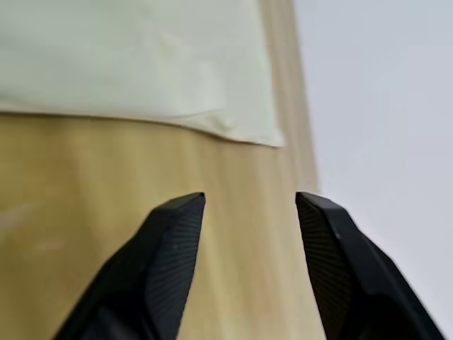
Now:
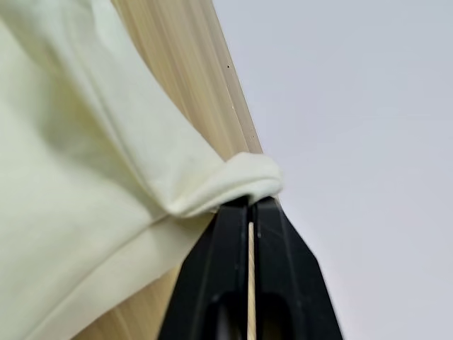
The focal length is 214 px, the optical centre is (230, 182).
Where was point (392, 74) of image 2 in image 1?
[437, 63]
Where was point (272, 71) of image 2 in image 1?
[338, 50]
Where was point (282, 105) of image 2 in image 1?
[341, 78]
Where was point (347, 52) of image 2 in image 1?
[403, 41]
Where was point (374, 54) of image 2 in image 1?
[425, 45]
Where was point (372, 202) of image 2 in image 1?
[402, 168]
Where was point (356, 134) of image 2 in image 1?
[399, 108]
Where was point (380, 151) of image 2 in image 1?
[417, 125]
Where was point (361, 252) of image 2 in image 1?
[383, 209]
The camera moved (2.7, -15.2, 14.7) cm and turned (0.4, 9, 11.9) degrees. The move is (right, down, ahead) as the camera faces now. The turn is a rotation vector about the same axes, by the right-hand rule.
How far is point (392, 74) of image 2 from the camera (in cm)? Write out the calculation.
Same point in image 1: (437, 63)
Lens distortion: too large to triangulate
Depth by eye ~ 40.1 cm
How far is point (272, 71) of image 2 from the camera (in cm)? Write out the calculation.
Same point in image 1: (338, 50)
Lens distortion: small
Without the rotation = (338, 50) rotated by (-0.4, -9, -11.9) degrees = (272, 44)
Disparity in y = 44 - 71 = -27 px
Pixels from centre = 44 - 182 = -138 px
Depth = (focal length * move down - pixels from centre * move ahead) / disparity = (214 * (-15.2) - (-138) * 14.7) / (-27) = (-3252.8 - (-2028.6)) / (-27) = -1224.2 / (-27) = 45.3 cm
